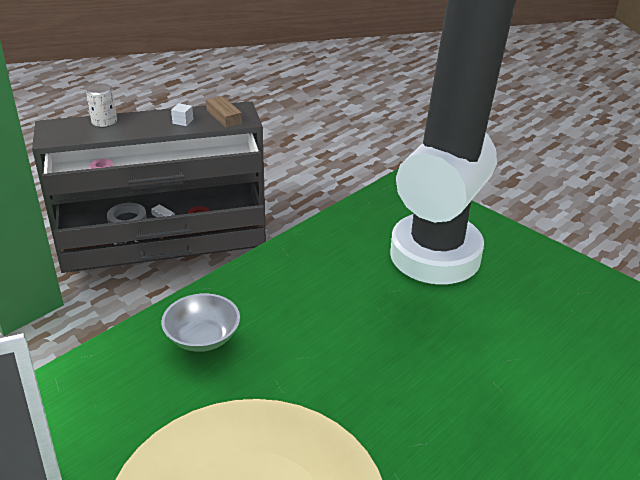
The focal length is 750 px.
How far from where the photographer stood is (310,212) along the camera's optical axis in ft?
8.757

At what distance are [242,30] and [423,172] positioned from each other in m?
3.197

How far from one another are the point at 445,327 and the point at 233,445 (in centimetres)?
27.9

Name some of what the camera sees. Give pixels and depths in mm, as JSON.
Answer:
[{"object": "bowl", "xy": [200, 321], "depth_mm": 835}]

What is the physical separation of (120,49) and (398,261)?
3172 mm

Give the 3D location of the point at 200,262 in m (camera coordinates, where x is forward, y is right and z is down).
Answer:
(2.427, -0.385, 0.072)

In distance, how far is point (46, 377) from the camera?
0.769m

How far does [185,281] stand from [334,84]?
153.7cm

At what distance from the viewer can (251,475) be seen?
2.212ft

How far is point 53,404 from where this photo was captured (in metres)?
0.741

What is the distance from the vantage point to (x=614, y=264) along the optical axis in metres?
2.463

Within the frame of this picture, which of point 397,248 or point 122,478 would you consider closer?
point 122,478

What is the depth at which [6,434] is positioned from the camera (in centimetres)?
53.6

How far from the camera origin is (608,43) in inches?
157.77

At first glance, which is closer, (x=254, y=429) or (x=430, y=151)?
(x=254, y=429)

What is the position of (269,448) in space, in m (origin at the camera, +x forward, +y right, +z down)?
(0.697, -0.047, 0.193)

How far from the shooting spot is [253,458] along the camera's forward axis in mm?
689
